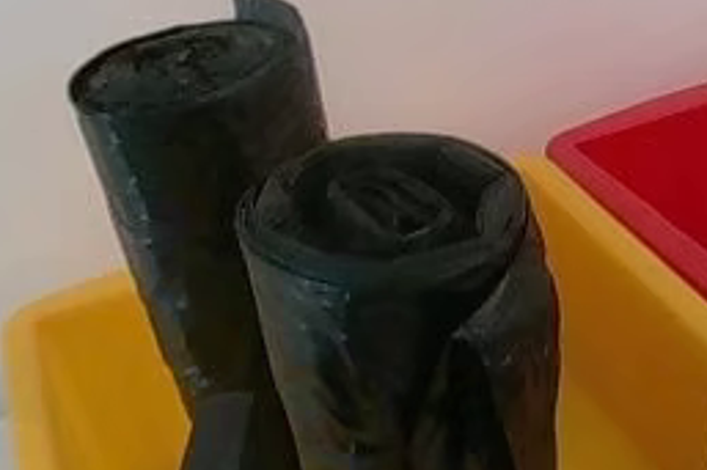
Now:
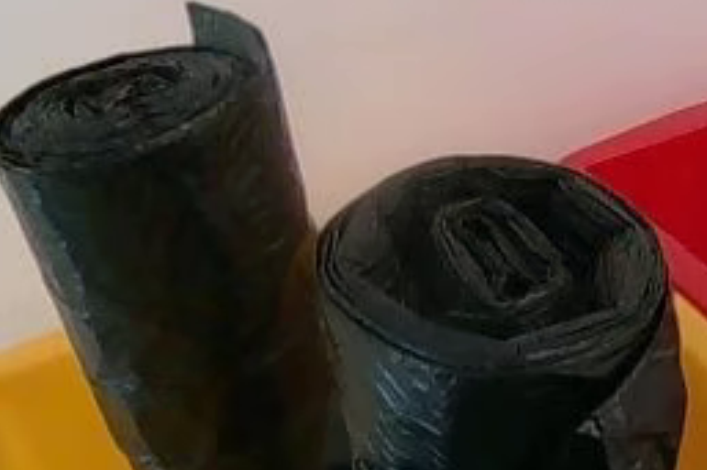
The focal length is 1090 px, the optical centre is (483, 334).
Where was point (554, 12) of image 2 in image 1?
[550, 5]
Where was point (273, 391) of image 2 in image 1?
hidden
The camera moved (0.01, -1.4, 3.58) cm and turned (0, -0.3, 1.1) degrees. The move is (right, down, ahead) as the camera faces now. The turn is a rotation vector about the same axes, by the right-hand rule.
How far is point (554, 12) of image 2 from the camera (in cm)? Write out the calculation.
Same point in image 1: (550, 5)
Lens distortion: small
With the camera's turn undone = (550, 5) rotated by (0, 0.3, -1.1) degrees = (549, 4)
Shift in y = 4 - 12 = -8 px, too small to triangulate
Depth by eye: about 38.5 cm
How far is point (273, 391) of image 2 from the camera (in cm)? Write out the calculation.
Same point in image 1: hidden, so can't triangulate
Depth by eye: about 19.4 cm
